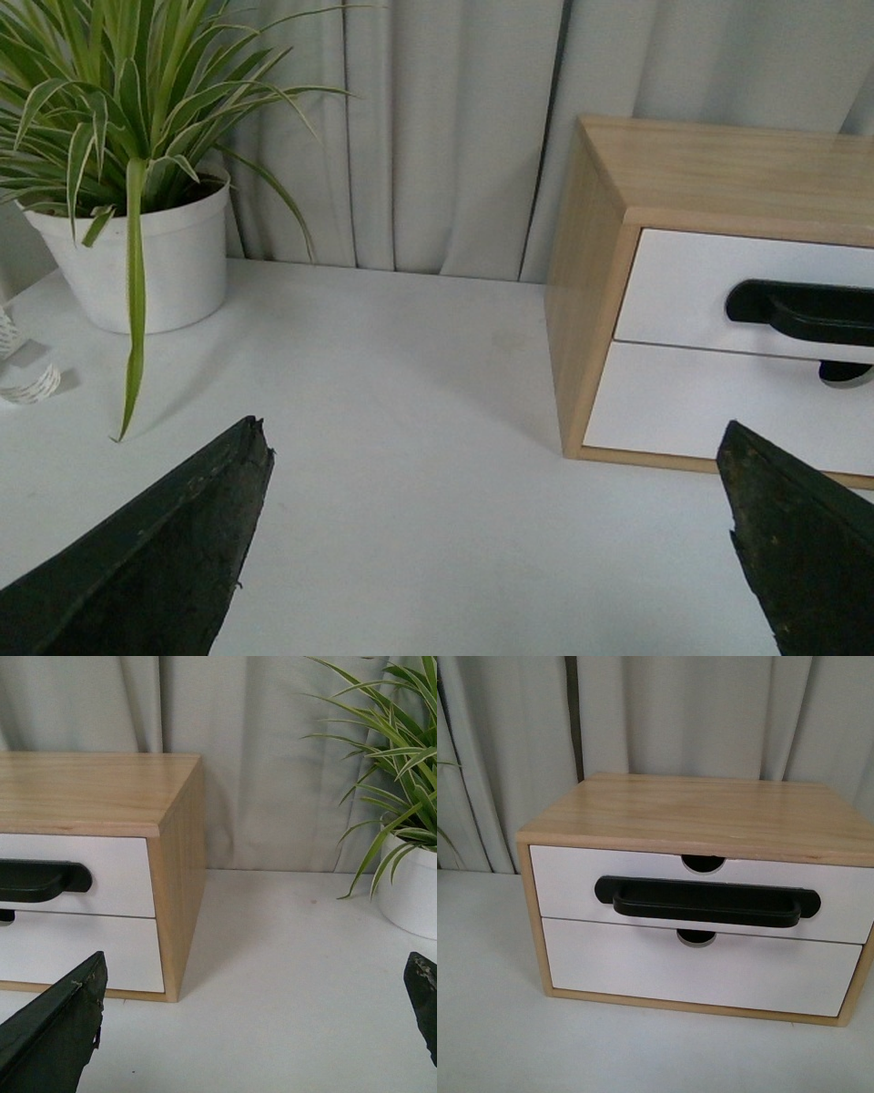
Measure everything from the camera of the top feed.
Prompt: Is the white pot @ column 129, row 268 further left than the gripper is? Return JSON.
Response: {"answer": true}

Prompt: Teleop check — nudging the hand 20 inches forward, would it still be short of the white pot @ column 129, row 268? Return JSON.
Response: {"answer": false}

